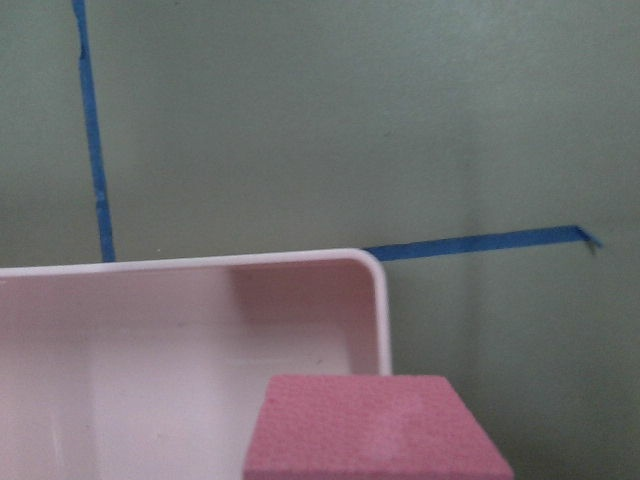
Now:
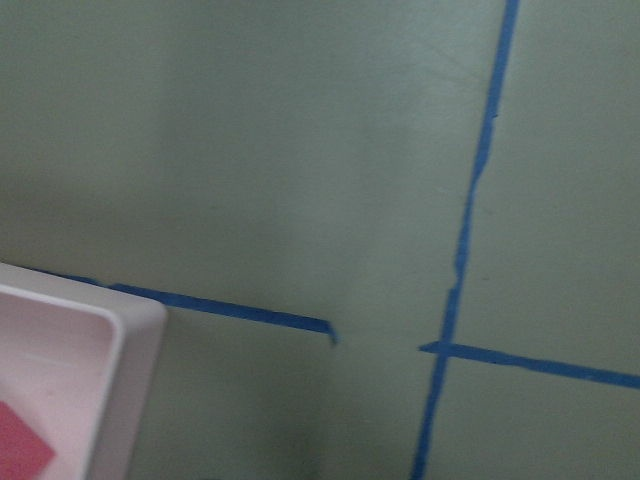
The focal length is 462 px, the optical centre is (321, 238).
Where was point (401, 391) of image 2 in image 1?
out of view
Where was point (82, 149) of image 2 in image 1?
[294, 87]
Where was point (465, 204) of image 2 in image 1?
out of view
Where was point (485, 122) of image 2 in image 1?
out of view
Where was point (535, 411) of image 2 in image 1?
out of view
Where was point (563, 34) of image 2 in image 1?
out of view
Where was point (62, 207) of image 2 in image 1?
[295, 160]
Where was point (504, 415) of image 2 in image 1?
out of view
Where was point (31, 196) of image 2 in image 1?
[256, 162]
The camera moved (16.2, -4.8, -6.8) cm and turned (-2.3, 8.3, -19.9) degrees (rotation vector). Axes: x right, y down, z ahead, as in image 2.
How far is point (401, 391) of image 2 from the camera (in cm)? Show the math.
Same point in image 1: out of view, so can't triangulate
Depth ≈ 35.3 cm
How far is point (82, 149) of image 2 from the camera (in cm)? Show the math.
Same point in image 1: (294, 87)
Lens distortion: small
Without the rotation = (294, 87) rotated by (2.3, -8.3, 19.9) degrees = (284, 53)
Parallax in x = 284 - 82 = 202 px
Pixels from centre = 284 - 321 = -37 px
Depth = (focal length × move right - pixels from centre × move ahead) / parallax = (462 × 16.2 - (-37) × (-6.8)) / 202 = (7484.4 - 251.6) / 202 = 7232.8 / 202 = 35.8 cm
